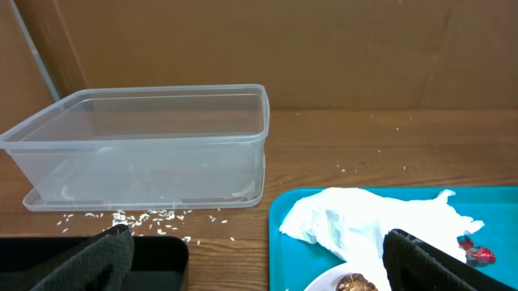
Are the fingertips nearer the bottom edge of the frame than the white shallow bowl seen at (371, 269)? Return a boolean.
False

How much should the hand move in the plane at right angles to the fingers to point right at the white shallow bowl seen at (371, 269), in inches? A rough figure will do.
Right by 4 inches / down by 5 inches

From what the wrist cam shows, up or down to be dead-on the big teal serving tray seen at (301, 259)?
Down

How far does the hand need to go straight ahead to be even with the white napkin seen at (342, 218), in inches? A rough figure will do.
5 inches

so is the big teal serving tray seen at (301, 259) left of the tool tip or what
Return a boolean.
False

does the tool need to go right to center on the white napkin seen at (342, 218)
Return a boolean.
True

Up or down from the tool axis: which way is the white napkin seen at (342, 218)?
Down

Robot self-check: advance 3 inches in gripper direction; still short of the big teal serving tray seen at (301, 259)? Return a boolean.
True

